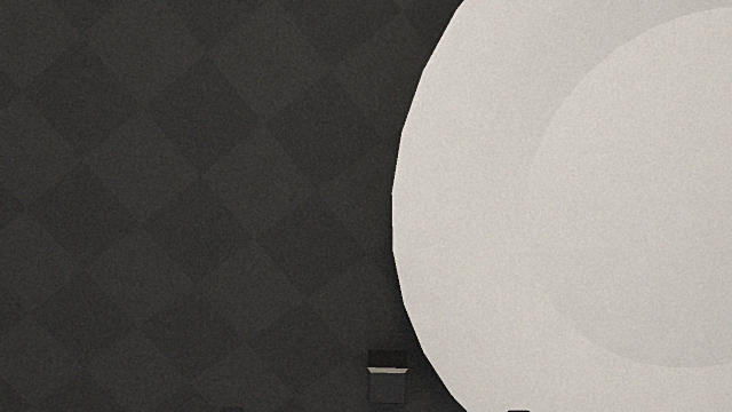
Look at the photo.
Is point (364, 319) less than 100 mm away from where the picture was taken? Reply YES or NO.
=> NO
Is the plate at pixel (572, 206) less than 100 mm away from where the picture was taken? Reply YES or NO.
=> NO
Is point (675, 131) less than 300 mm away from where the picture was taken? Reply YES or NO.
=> YES
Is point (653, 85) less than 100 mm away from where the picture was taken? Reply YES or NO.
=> NO
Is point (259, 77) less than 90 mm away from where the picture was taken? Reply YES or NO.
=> NO
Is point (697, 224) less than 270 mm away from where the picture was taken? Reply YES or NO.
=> YES
